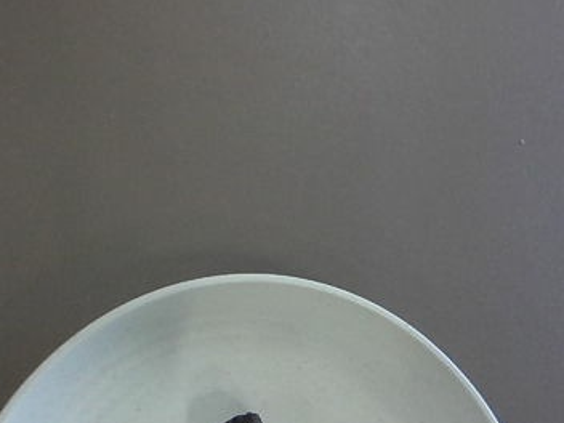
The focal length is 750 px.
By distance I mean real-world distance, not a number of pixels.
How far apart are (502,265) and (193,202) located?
0.133 metres

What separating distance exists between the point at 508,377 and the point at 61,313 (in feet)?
0.584

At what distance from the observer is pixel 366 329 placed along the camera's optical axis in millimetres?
279

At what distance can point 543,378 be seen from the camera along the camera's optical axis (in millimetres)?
310

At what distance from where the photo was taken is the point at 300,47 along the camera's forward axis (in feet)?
1.045

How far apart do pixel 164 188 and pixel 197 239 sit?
0.95 inches

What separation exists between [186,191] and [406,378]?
110mm

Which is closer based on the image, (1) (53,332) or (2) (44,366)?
(2) (44,366)

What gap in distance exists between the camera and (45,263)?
273 mm

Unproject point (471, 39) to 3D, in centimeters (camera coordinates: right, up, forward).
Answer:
(8.6, 7.8, 34.0)

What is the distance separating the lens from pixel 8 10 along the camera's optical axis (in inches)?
11.46

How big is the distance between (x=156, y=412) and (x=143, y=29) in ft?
0.497

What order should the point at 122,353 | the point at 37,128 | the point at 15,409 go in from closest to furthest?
1. the point at 15,409
2. the point at 122,353
3. the point at 37,128

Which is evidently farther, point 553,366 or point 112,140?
point 553,366

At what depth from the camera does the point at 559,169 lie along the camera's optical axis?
13.19 inches

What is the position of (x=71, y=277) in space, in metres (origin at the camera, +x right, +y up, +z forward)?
(-0.078, -0.025, 0.274)

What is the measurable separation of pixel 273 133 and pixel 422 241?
0.076 metres

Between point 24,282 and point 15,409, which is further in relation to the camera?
point 24,282

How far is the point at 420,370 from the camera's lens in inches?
10.98

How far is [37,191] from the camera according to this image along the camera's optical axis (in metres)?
0.278

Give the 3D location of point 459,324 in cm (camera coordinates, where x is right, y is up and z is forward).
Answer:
(7.2, -4.6, 30.6)

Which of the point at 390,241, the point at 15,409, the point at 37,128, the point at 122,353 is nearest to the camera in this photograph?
the point at 15,409

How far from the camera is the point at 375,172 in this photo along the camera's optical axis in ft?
1.028
